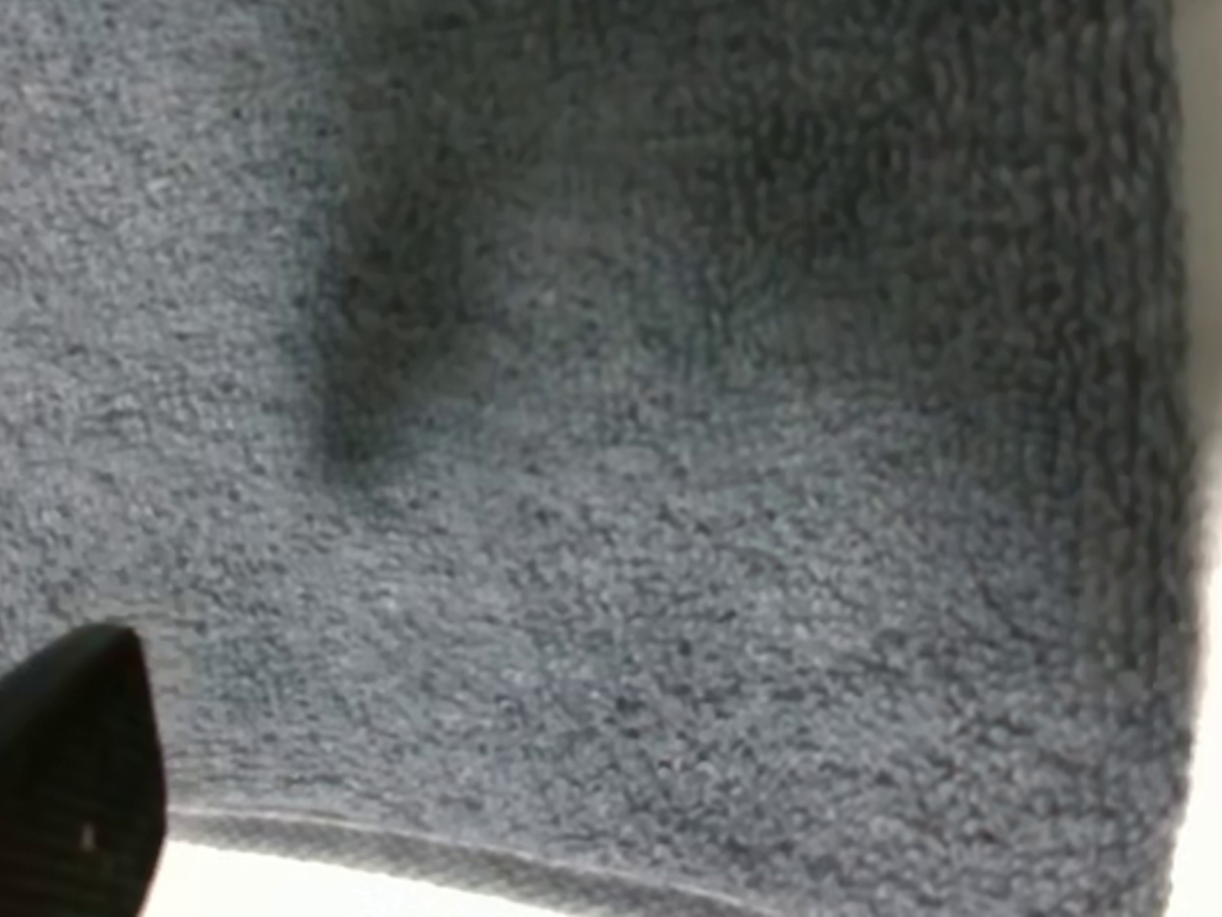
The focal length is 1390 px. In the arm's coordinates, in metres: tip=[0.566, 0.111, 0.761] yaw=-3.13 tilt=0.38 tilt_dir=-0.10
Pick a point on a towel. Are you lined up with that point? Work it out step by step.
Towel: at (596, 391)
Spot straight below the gripper: (738, 636)
Error right in the image: about -0.016 m
Error up in the image: about 0.023 m
Image right, in the arm's axes = (cos(yaw), sin(yaw)) = (cos(-3.13), sin(-3.13)) = (-1.000, -0.012)
Image up, in the arm's axes = (-sin(yaw), cos(yaw)) = (0.012, -1.000)
Move = error right * image right + error up * image up = -0.016 * (-1.000, -0.012) + 0.023 * (0.012, -1.000) = (0.016, -0.023) m
New position = tip + move = (0.566, 0.111) + (0.016, -0.023) = (0.582, 0.088) m
Distance to move = sqrt(0.016^2 + (-0.023)^2) = 0.028 m
Lined up (within 0.02 m)? 0.028 >= 0.02, so no
